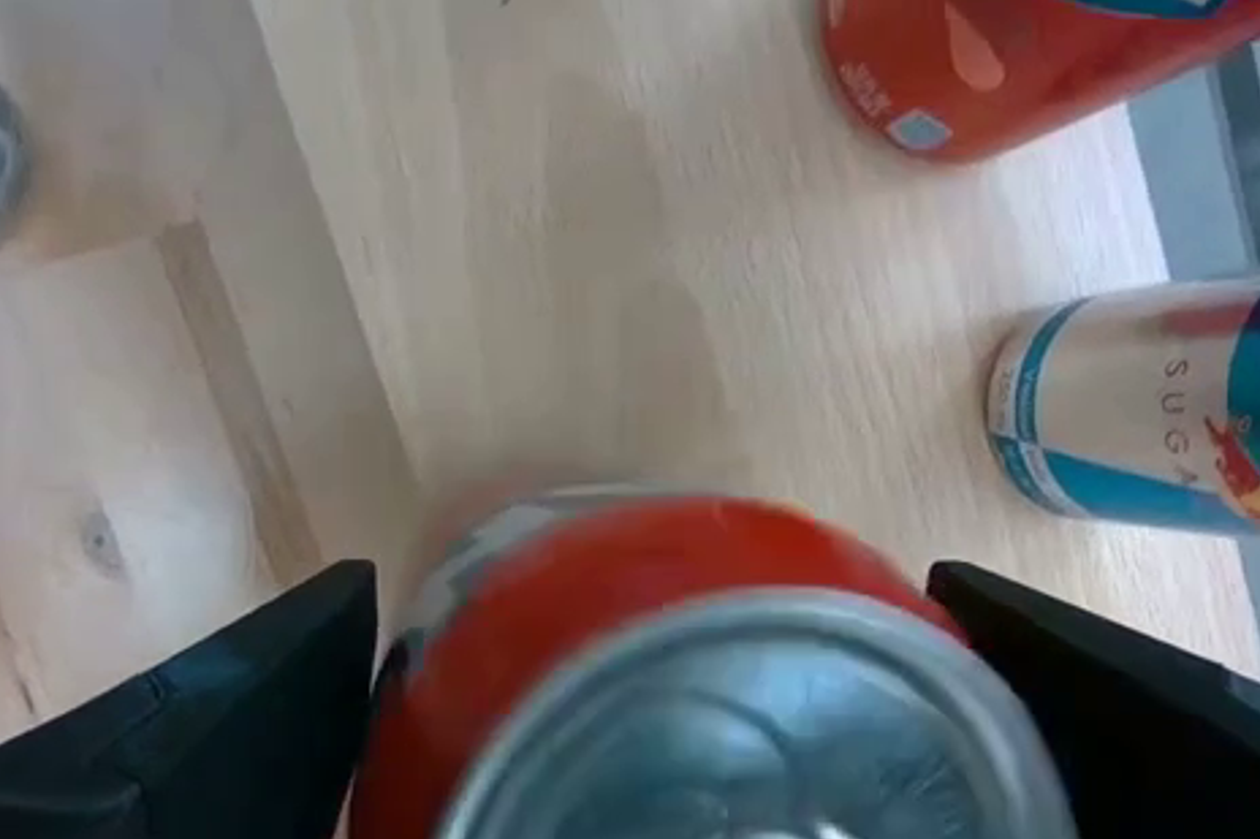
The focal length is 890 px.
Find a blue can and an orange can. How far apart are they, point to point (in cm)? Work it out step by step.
Blue can: pixel (1234, 408), depth ≈ 14.8 cm
Orange can: pixel (973, 58), depth ≈ 16.0 cm
Gap in the image plane ≈ 7.6 cm
Depth gap = 16.0 - 14.8 = 1.2 cm
Distance = √(gap in the image plane² + depth gap²) = √(7.6² + 1.2²) = 7.7 cm
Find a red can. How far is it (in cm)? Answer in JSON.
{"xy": [710, 753], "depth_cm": 6.7}
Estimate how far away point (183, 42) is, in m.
0.21
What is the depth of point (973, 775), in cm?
7.0
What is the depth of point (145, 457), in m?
0.21
